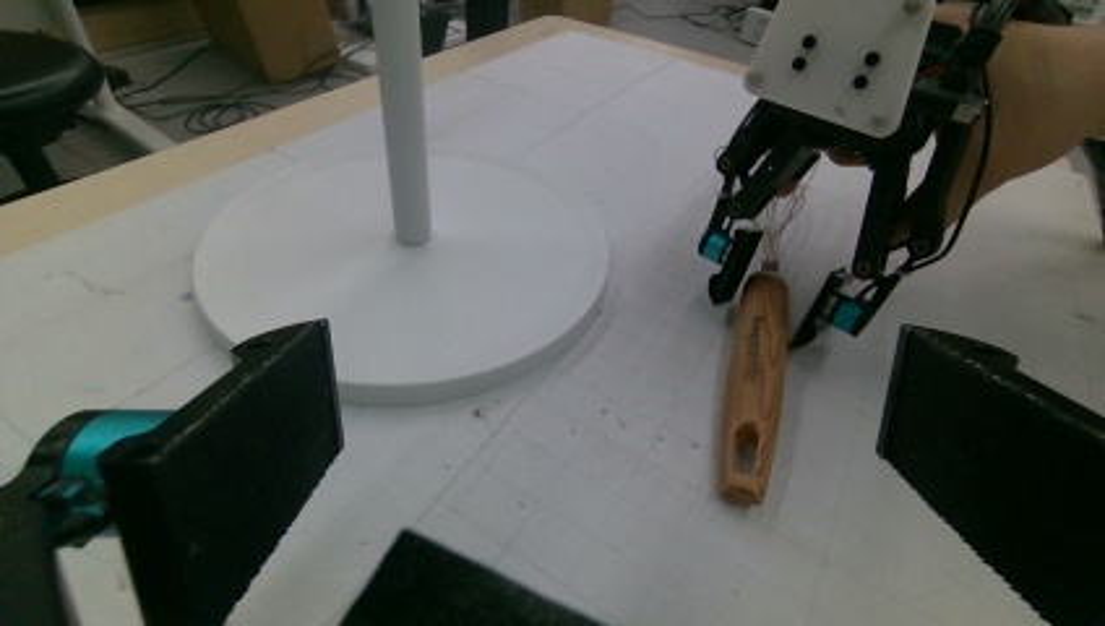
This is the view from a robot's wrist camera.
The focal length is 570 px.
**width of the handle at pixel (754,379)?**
About 2.3cm.

